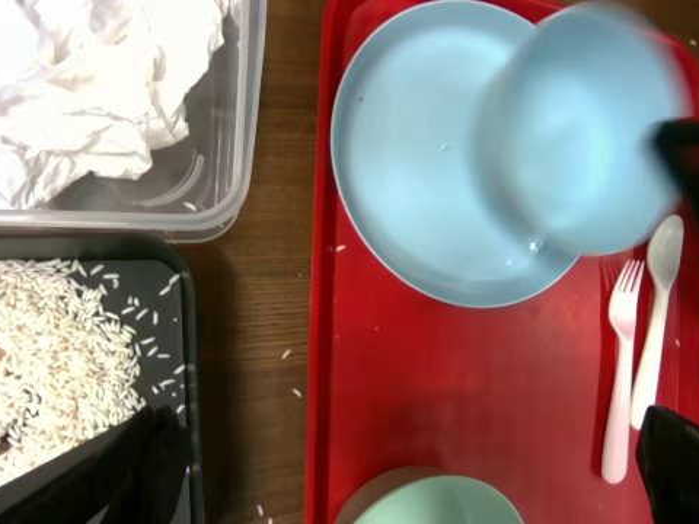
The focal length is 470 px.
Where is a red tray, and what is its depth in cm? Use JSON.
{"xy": [459, 390], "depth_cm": 29.7}
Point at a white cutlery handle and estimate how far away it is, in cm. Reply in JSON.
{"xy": [650, 363], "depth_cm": 34.0}
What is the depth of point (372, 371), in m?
0.277
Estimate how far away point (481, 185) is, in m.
0.301
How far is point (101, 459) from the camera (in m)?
0.071
